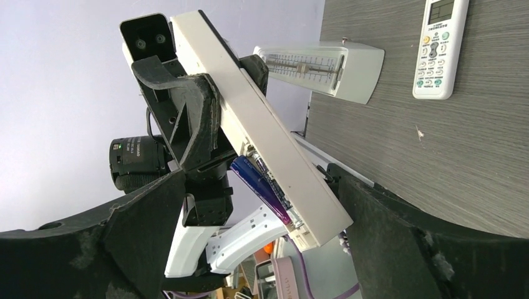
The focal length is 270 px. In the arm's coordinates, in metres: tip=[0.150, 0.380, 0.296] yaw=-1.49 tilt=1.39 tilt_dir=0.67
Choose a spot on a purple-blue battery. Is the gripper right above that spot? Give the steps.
Purple-blue battery: at (241, 166)
Spot straight below the gripper: (260, 180)
Offset right in the image: about 0.004 m
Offset up in the image: about 0.008 m
Image right, in the arm's axes = (cos(yaw), sin(yaw)) = (cos(-1.49), sin(-1.49)) = (0.081, -0.997)
Image up, in the arm's axes = (-sin(yaw), cos(yaw)) = (0.997, 0.081)
Move = offset right * image right + offset up * image up = 0.004 * (0.081, -0.997) + 0.008 * (0.997, 0.081) = (0.008, -0.003) m
Target = tip + move = (0.150, 0.380) + (0.008, -0.003) = (0.158, 0.377) m
Length of the move = sqrt(0.008^2 + (-0.003)^2) = 0.009 m
Lined up (within 0.02 m)? 0.009 < 0.02, so yes
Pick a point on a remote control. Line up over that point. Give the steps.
Remote control: at (445, 12)
Spot straight below the gripper: (260, 180)
Offset right in the image: about -0.078 m, after correcting for the viewing angle (in raw pixels, the point is right of the landing spot)
Offset up in the image: about 0.192 m
Image right, in the arm's axes = (cos(yaw), sin(yaw)) = (cos(-1.49), sin(-1.49)) = (0.081, -0.997)
Image up, in the arm's axes = (-sin(yaw), cos(yaw)) = (0.997, 0.081)
Move = offset right * image right + offset up * image up = -0.078 * (0.081, -0.997) + 0.192 * (0.997, 0.081) = (0.185, 0.093) m
Target = tip + move = (0.150, 0.380) + (0.185, 0.093) = (0.335, 0.473) m
Length of the move = sqrt(0.185^2 + 0.093^2) = 0.207 m
Lined up before the move (within 0.02 m)? 0.207 >= 0.02, so no
